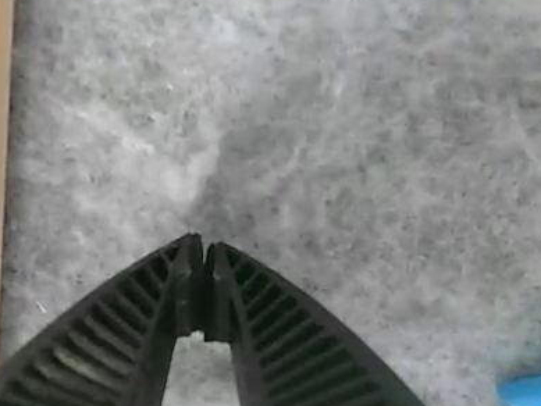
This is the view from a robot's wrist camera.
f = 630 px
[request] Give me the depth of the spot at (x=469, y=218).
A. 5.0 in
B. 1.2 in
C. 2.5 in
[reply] A
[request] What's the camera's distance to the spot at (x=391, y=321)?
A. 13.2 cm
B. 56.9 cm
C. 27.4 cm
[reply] A
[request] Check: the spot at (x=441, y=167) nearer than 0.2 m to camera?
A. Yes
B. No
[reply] A
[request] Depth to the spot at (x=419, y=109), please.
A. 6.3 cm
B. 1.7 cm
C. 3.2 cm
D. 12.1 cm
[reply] D
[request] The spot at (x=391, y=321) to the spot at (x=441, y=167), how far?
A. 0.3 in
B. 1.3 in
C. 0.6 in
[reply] B
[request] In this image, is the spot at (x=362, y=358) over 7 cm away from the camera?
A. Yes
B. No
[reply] A
